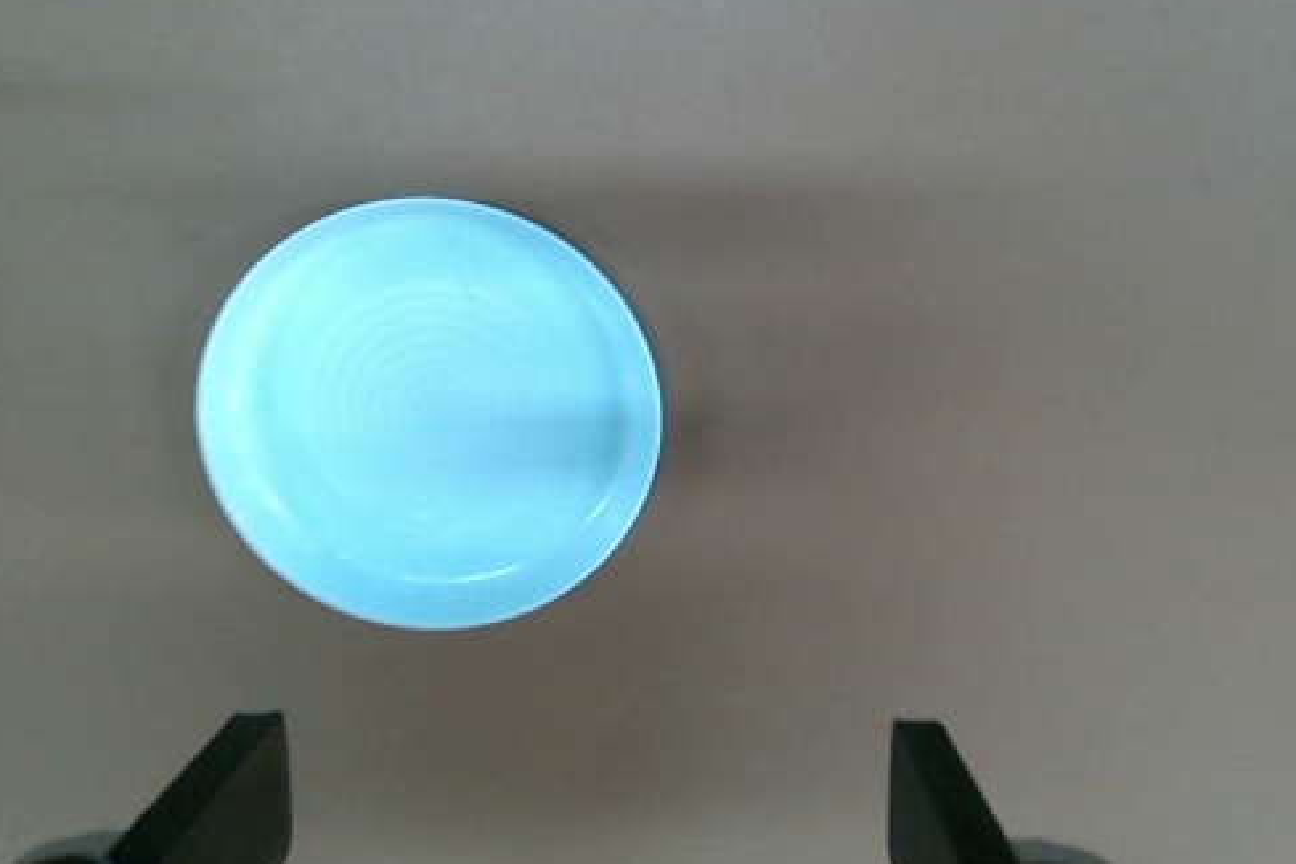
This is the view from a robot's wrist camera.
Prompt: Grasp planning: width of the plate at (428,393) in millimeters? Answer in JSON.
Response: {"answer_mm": 191}

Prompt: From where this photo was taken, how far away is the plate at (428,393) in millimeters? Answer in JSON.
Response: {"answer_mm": 428}

